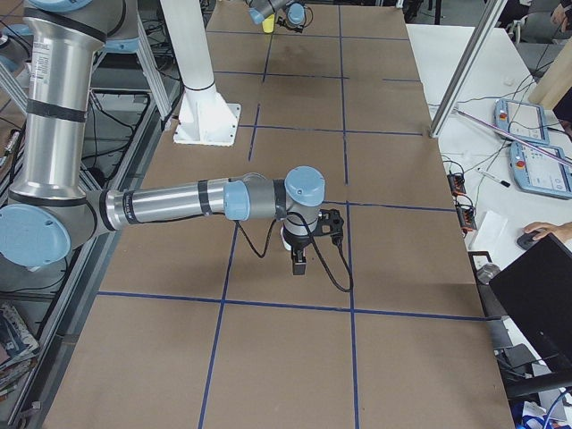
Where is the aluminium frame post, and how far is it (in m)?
(487, 21), 1.030 m
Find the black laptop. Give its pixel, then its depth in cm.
(534, 291), 84.0 cm
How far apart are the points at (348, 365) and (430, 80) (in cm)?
163.2
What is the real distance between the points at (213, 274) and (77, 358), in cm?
43.3
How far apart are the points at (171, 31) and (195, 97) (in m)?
0.255
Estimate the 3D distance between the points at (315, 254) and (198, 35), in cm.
83.7
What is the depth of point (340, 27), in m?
2.000
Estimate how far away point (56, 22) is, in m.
0.506
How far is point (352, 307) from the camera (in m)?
1.014
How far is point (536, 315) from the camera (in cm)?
85.0
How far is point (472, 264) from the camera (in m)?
1.114
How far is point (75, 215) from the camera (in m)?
0.602
